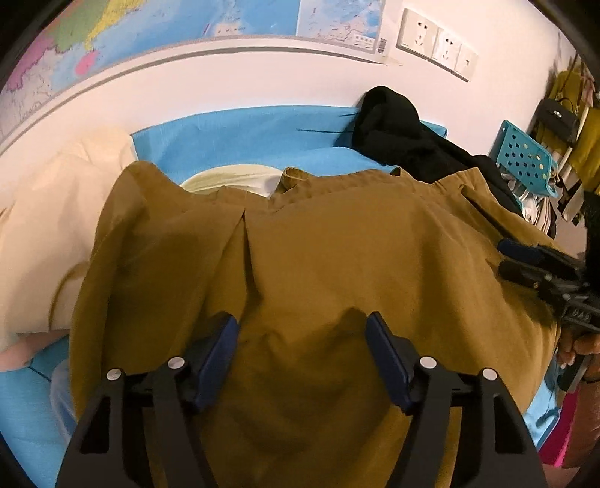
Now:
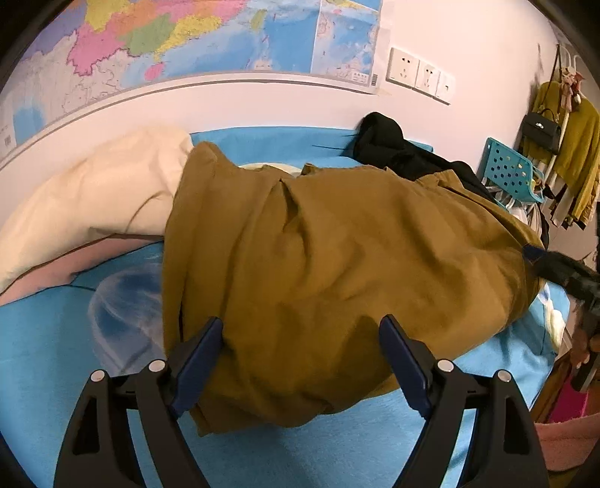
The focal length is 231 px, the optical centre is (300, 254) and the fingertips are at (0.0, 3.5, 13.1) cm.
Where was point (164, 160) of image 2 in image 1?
[85, 199]
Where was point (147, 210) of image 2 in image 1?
[67, 298]
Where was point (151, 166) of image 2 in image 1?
[64, 219]
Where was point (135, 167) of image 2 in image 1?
[48, 224]
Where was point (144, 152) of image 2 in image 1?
[62, 190]
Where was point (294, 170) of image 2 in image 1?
[271, 175]
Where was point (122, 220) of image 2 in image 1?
[38, 315]
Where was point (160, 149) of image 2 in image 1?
[80, 183]
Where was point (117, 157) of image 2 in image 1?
[36, 202]
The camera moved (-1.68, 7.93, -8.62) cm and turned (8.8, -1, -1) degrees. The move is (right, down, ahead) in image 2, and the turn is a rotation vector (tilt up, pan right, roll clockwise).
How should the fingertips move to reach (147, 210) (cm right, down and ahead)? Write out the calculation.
Same point in image 1: (67, 298)
Lens distortion: too large to triangulate
Depth ≈ 16.6 cm
Right of the camera ≈ -13.2 cm
Down from the camera ≈ -3.8 cm
From the fingertips = (right, down, depth) − fingertips = (-13.2, -3.8, 16.6) − (0.0, 3.5, 13.1) = (-13.2, -7.3, 3.5) cm
Between the fingers? no
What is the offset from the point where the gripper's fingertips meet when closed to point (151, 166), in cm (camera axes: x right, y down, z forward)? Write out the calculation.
Same point in image 1: (64, 219)
Lens distortion: too large to triangulate
Depth ≈ 19.3 cm
Right of the camera ≈ -15.6 cm
Down from the camera ≈ -9.2 cm
From the fingertips = (right, down, depth) − fingertips = (-15.6, -9.2, 19.3) − (0.0, 3.5, 13.1) = (-15.6, -12.7, 6.2) cm
Between the fingers? no
